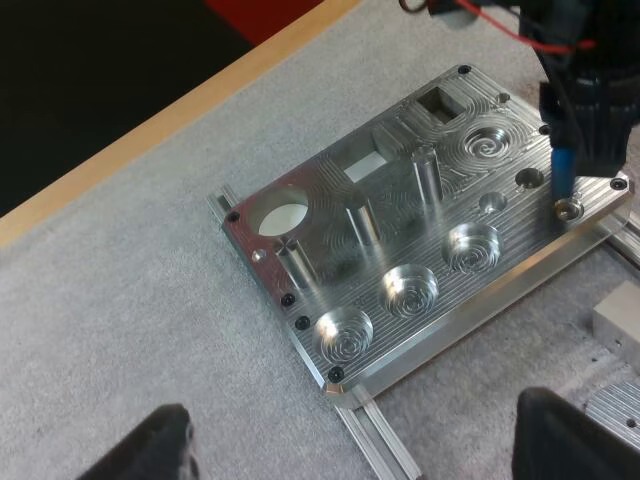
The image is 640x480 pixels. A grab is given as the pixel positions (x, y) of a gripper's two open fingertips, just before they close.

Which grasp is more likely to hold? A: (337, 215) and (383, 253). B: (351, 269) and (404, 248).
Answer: A

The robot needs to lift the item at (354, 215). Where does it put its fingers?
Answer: [[340, 237], [392, 218]]

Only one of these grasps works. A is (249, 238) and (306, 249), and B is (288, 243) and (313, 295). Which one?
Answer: B

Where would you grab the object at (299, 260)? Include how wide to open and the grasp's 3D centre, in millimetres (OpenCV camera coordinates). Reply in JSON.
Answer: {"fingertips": [[288, 291], [308, 249]], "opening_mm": 35, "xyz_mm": [-23, 13, 415]}

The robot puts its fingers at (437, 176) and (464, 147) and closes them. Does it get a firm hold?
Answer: No

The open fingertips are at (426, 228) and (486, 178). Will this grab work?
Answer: No

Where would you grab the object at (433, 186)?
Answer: [[402, 189], [455, 177]]

